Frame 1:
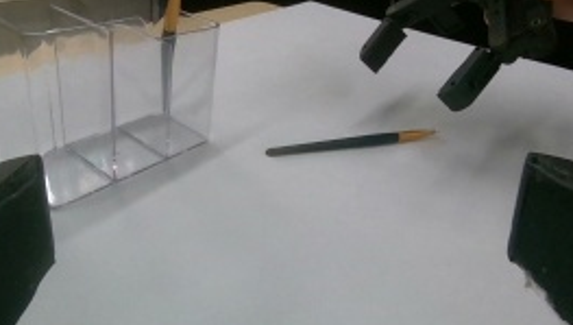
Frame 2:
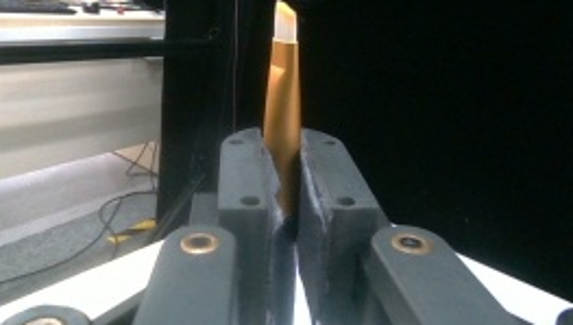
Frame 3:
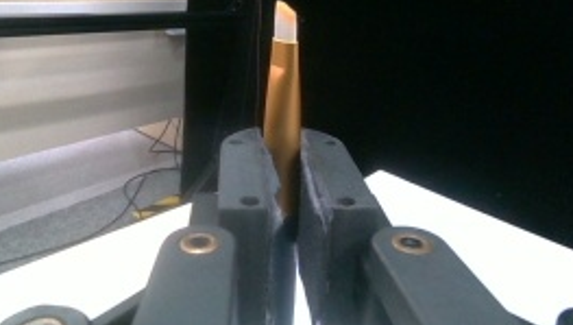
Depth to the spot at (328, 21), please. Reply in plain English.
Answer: The spot at (328, 21) lies at roughly 1.432 metres from the camera.
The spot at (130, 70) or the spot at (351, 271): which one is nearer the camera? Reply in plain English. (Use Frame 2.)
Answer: Of the spot at (130, 70) and the spot at (351, 271), the lower depth value goes to the spot at (351, 271).
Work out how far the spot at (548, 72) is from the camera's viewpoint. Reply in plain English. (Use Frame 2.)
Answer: The depth of the spot at (548, 72) is 1.093 metres.
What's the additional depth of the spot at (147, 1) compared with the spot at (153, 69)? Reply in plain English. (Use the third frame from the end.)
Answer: How much farther the spot at (147, 1) is than the spot at (153, 69) from the camera: 0.041 metres.
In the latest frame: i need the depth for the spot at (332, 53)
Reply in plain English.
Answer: The spot at (332, 53) has a depth from the camera of 1.444 metres.
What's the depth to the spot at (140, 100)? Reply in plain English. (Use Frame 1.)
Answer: The spot at (140, 100) lies at roughly 0.261 metres from the camera.
